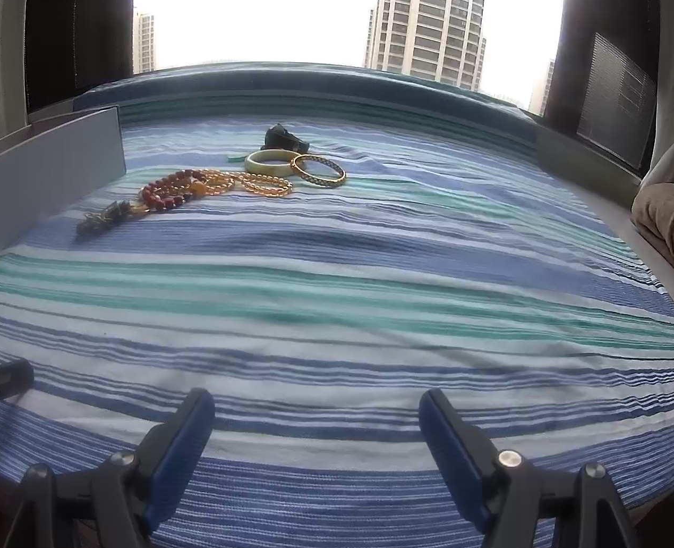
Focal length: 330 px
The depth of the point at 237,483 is 10.5 centimeters.
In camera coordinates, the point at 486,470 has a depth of 6.4 centimeters.
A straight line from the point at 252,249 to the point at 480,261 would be 18.7 centimeters long.
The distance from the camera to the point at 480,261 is 26.1 centimeters.
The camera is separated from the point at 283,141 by 42.1 centimeters.
